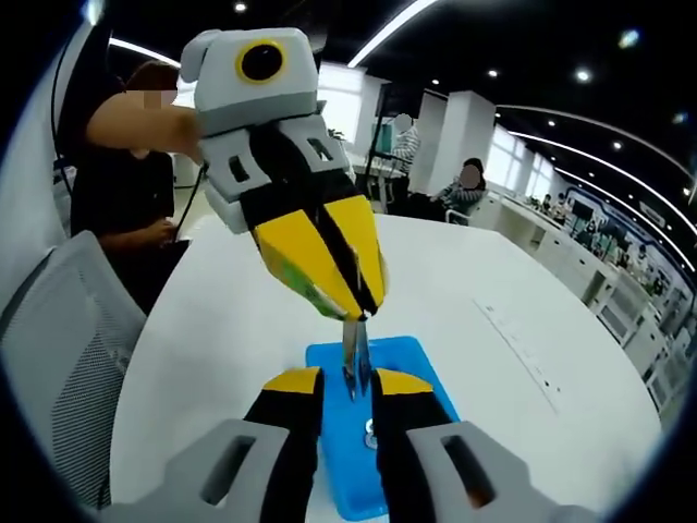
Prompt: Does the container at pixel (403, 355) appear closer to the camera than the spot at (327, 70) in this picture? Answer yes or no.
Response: yes

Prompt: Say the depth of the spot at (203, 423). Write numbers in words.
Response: fifteen centimetres

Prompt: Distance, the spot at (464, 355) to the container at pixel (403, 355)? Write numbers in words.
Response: twelve centimetres

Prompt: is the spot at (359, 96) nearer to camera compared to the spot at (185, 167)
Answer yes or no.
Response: no

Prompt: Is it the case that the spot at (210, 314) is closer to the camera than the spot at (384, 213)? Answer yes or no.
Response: yes

